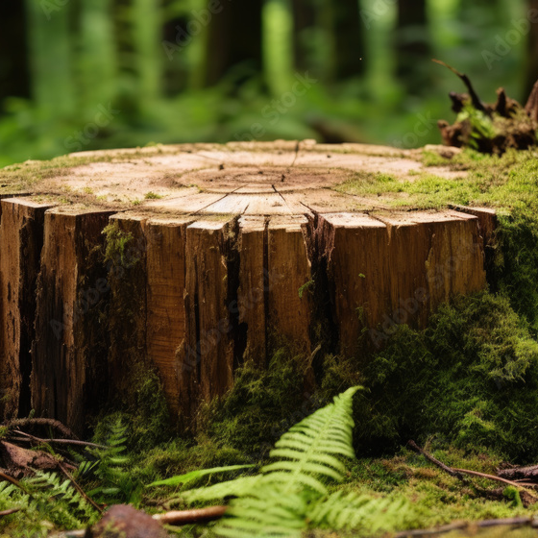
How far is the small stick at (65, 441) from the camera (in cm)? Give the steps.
Edges: (12, 437), (105, 447)
True size ~ 34.7 cm
Size in the image = sqrt((105 - 12)**2 + (447 - 437)**2) = 94 px
Focal length ~ 670 px
Depth = focal length * true size / size in the image = 670 * 34.7 / 94 = 247.3 cm
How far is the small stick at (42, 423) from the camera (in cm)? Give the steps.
Edges: (7, 422), (72, 434)
True size ~ 25.0 cm
Size in the image = sqrt((72 - 7)**2 + (434 - 422)**2) = 66 px
Depth = focal length * true size / size in the image = 670 * 25.0 / 66 = 253.8 cm
